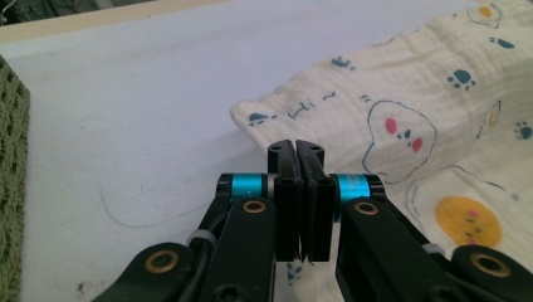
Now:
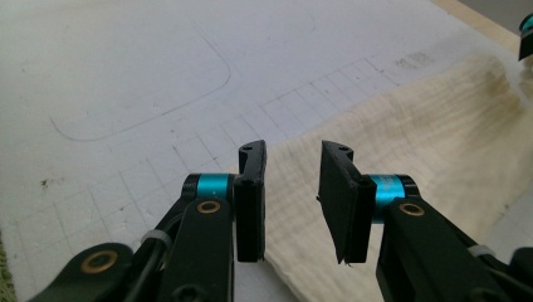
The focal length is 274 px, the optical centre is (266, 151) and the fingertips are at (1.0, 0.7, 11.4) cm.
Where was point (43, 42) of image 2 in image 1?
[107, 93]
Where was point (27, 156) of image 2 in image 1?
[68, 244]
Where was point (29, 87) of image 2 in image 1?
[85, 149]
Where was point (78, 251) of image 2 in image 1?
out of view
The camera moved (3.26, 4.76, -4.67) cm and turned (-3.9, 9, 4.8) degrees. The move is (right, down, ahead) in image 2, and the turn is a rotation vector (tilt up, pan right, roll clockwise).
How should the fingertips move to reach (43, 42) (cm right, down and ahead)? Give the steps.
Match in image 1: (107, 93)
Lens distortion: small
With the camera's turn undone = (107, 93) rotated by (3.9, -9, -4.8) degrees = (34, 83)
Parallax in y = 83 - 42 = 41 px
Pixels from centre = 83 - 151 = -68 px
Depth = (focal length * move down - pixels from centre * move ahead) / parallax = (274 * 4.76 - (-68) * (-4.67)) / 41 = (1304.24 - 317.56) / 41 = 986.68 / 41 = 24.1 cm
Right of the camera ≈ -19.9 cm
Down from the camera ≈ -9.7 cm
Offset = (right, down, depth) - fingertips = (-19.9, -9.7, 24.1) - (1.0, 0.7, 11.4) = (-20.9, -10.4, 12.7) cm
Between the fingers? no
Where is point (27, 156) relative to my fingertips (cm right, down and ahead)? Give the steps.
Match in image 1: (68, 244)
Lens distortion: small
With the camera's turn undone = (68, 244) rotated by (3.9, -9, -4.8) degrees = (9, 255)
Parallax in y = 255 - 156 = 99 px
Pixels from centre = 255 - 151 = 104 px
Depth = (focal length * move down - pixels from centre * move ahead) / parallax = (274 * 4.76 - 104 * (-4.67)) / 99 = (1304.24 - (-485.68)) / 99 = 1789.92 / 99 = 18.1 cm
Right of the camera ≈ -16.0 cm
Down from the camera ≈ 0.4 cm
Offset = (right, down, depth) - fingertips = (-16.0, 0.4, 18.1) - (1.0, 0.7, 11.4) = (-17.0, -0.3, 6.7) cm
Between the fingers? no
